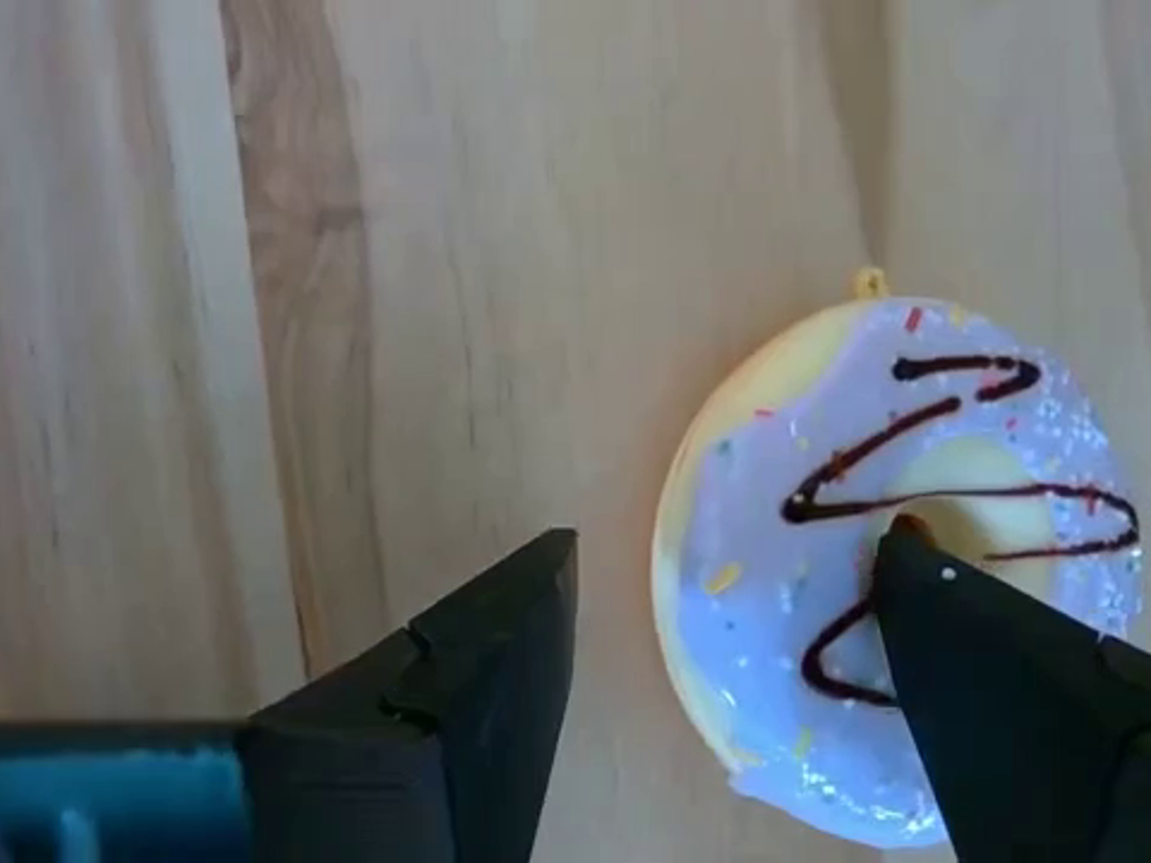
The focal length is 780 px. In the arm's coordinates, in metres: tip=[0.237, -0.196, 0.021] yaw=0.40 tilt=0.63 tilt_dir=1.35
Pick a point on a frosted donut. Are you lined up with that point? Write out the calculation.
Frosted donut: pixel (823, 564)
Where the gripper would land if it went straight down: (743, 575)
Gap right in the picture ~ 0.006 m
Gap up in the picture ~ 0.002 m
Picture right, in the arm's axes = (cos(yaw), sin(yaw)) = (cos(0.40), sin(0.40)) = (0.921, 0.389)
Picture up, in the arm's axes = (-sin(yaw), cos(yaw)) = (-0.389, 0.921)
Move = gap right * picture right + gap up * picture up = 0.006 * (0.921, 0.389) + 0.002 * (-0.389, 0.921) = (0.005, 0.004) m
Goal = tip + move = (0.237, -0.196) + (0.005, 0.004) = (0.242, -0.192) m
Distance to move = sqrt(0.005**2 + 0.004**2) = 0.006 m
Lined up (within 0.02 m)? 0.006 < 0.02, so yes
